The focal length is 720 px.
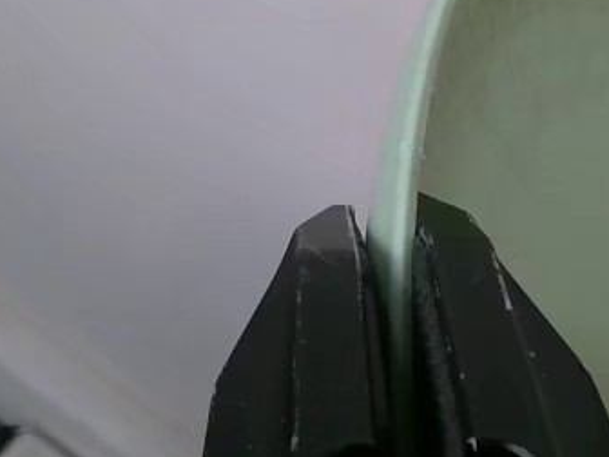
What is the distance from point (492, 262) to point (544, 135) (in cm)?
7.2

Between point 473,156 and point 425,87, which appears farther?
point 473,156

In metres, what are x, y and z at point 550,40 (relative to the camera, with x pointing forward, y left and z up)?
(0.140, -0.049, 0.037)

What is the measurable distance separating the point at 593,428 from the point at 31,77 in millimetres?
871

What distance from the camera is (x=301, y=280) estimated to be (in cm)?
7.2

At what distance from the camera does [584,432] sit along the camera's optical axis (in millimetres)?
63

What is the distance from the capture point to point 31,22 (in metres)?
0.810

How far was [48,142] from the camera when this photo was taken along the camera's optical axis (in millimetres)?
871

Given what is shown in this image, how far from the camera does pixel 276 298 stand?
7.2 centimetres

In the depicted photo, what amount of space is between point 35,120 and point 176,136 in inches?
6.92

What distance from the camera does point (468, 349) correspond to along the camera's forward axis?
6.6cm

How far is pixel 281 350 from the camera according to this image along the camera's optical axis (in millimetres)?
67

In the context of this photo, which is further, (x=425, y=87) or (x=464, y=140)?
(x=464, y=140)

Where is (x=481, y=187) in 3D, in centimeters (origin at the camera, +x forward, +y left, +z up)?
(12.4, -3.1, 0.7)

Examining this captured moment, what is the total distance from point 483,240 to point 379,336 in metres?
0.015

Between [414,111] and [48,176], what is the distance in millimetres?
879

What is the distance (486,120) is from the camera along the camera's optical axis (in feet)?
0.416

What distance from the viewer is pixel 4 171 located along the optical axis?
2.944ft

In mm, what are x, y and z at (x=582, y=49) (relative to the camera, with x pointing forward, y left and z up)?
(146, -58, 37)
